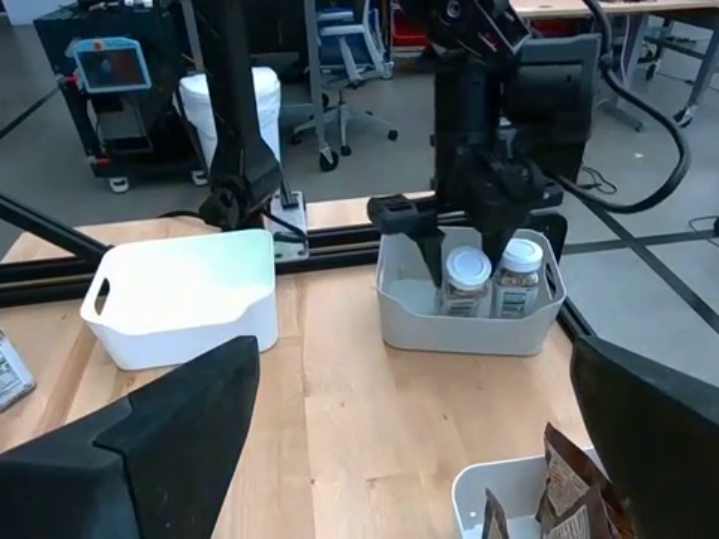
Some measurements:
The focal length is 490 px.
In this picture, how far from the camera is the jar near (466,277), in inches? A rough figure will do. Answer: 19 in.
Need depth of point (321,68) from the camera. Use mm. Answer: 2903 mm.
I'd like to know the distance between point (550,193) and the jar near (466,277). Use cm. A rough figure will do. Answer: 11 cm.
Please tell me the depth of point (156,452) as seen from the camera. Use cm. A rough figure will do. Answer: 7 cm.
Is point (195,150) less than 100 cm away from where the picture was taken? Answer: No.
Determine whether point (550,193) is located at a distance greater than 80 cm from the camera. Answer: No.
